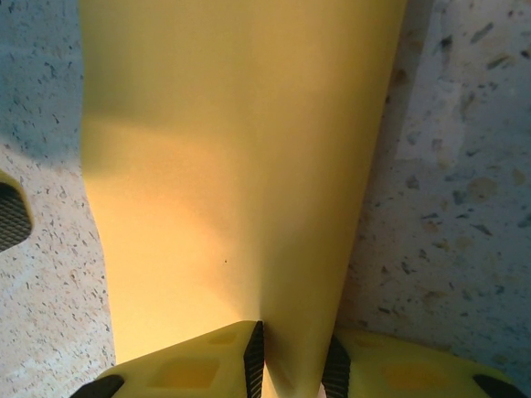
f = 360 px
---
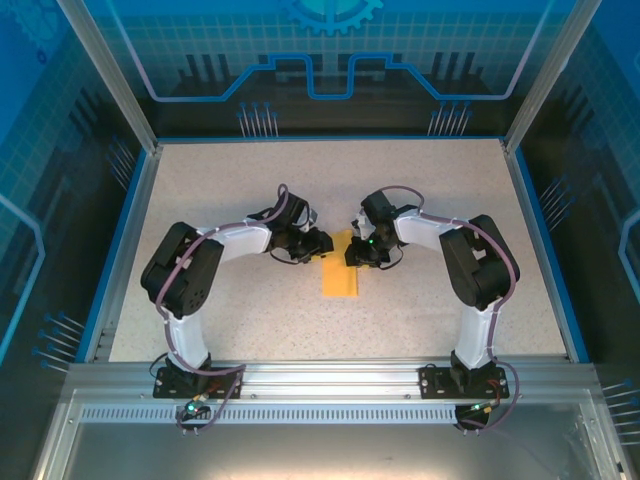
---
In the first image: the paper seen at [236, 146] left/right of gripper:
left
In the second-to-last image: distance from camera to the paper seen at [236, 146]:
0.08 meters
